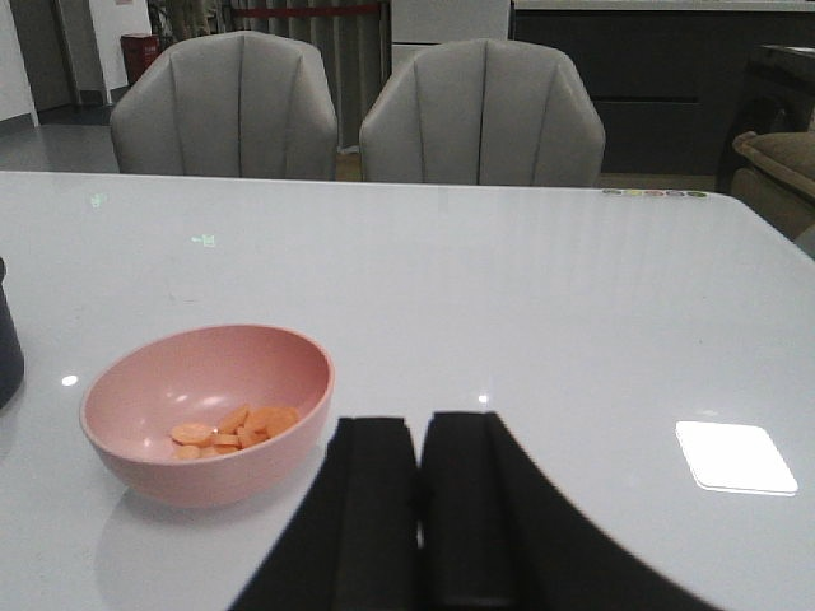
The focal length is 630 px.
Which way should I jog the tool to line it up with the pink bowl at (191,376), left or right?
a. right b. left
b
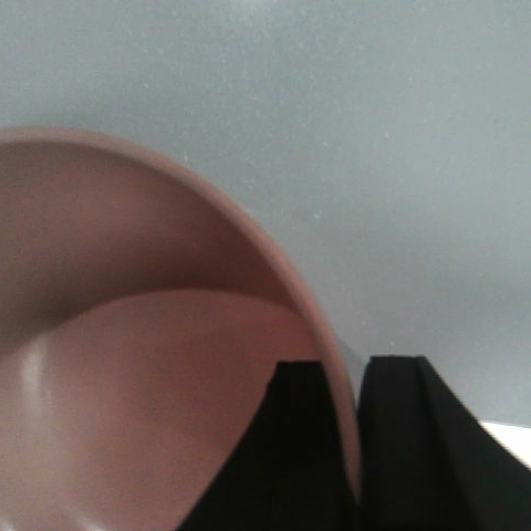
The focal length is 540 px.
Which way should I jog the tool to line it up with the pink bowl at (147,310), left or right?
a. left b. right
a
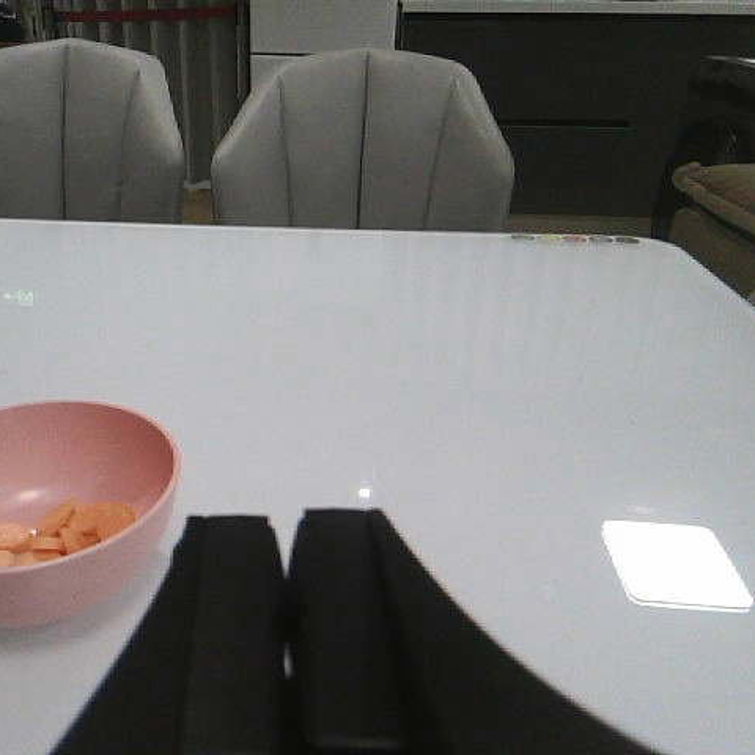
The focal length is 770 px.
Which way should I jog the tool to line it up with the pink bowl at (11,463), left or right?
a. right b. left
b
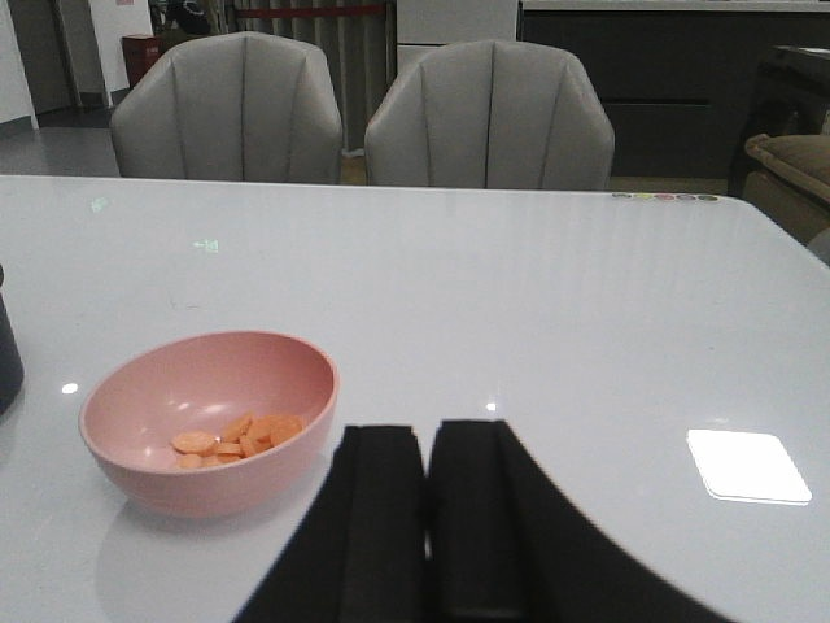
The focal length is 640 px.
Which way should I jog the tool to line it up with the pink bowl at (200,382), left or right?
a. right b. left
b
